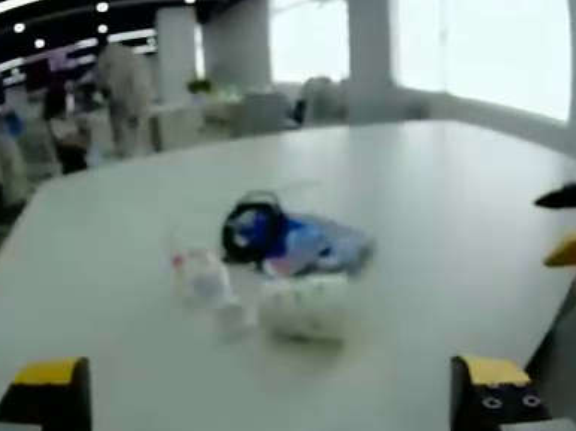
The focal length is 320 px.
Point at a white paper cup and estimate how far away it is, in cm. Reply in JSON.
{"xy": [308, 307], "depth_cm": 28.2}
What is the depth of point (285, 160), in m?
0.911
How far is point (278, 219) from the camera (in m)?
0.449
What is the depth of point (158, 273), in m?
0.424
